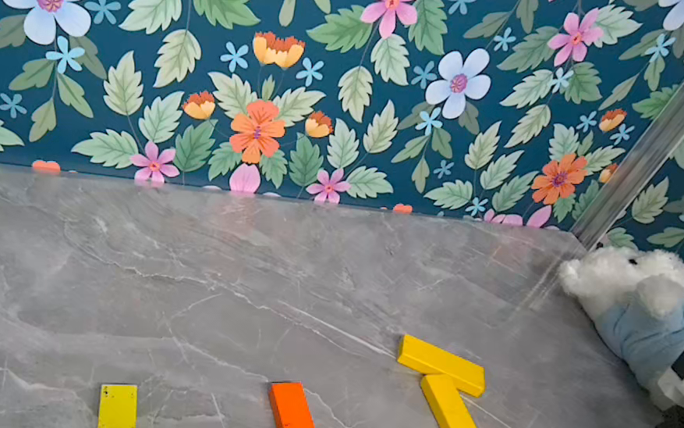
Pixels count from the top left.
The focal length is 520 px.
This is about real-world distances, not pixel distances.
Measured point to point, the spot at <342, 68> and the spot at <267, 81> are 9.2 centimeters apart.
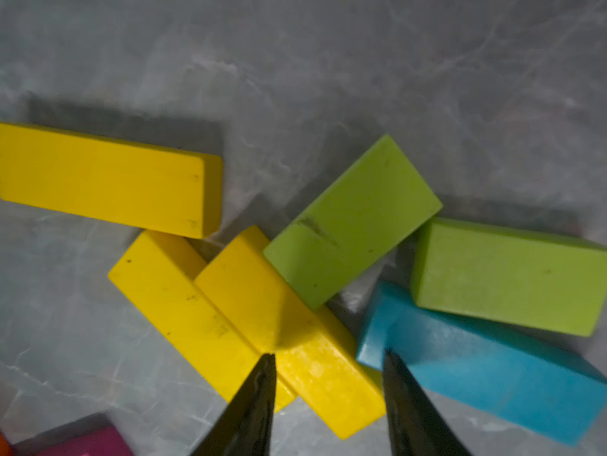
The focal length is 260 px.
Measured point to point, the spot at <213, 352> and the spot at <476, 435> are 12.7 centimeters apart.
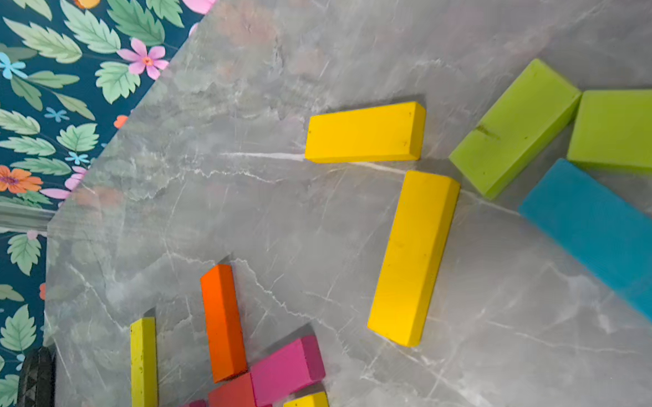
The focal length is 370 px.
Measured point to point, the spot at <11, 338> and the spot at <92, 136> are 39.2 centimeters apart.
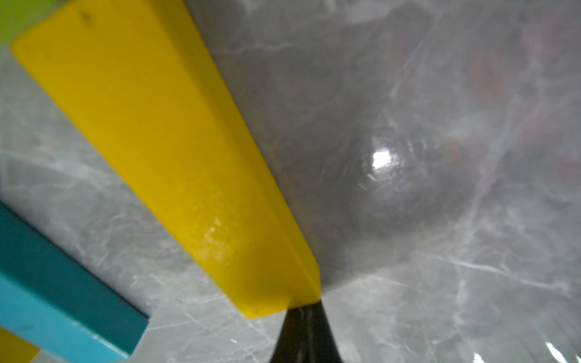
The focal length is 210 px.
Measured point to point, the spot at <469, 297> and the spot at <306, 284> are 7.3 centimeters apart.
